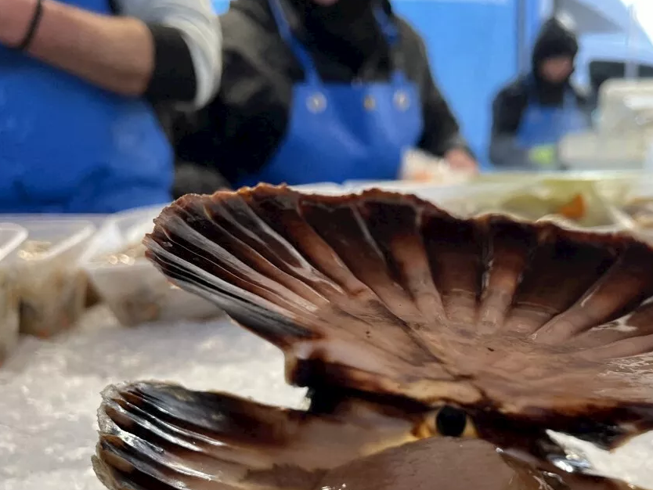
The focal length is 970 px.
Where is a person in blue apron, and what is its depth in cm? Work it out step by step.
Position in the image: (539, 104)
Opposite edges: (516, 166), (566, 28)
Size in the image = √((566 - 516)² + (166 - 28)²) = 147 px
Actual size ≈ 74.5 cm
Distance from the camera = focal length × actual size / size in the image = 970 × 74.5 / 147 = 491.6 cm
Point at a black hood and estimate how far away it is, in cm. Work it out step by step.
Position in the image: (553, 48)
Opposite edges: (547, 105), (557, 19)
Size in the image = √((557 - 547)² + (105 - 19)²) = 87 px
Actual size ≈ 43.7 cm
Distance from the camera = focal length × actual size / size in the image = 970 × 43.7 / 87 = 487.2 cm
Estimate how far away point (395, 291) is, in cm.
113.0
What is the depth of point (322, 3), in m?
2.937
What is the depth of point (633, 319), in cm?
110.1
